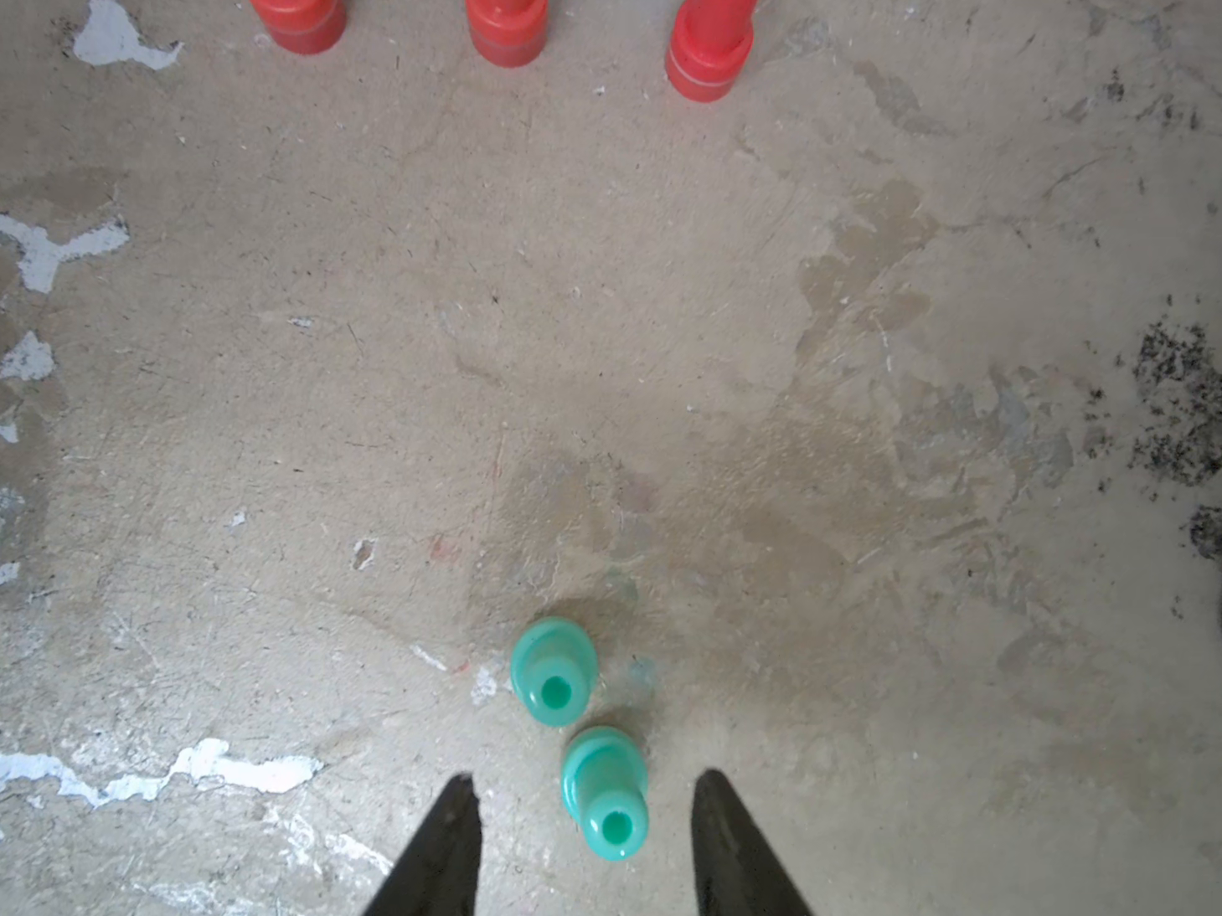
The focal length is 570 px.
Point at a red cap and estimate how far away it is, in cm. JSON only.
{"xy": [712, 40], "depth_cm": 17.7}
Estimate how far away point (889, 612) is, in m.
0.193
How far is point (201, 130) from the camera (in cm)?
17.8
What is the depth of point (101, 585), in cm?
16.6
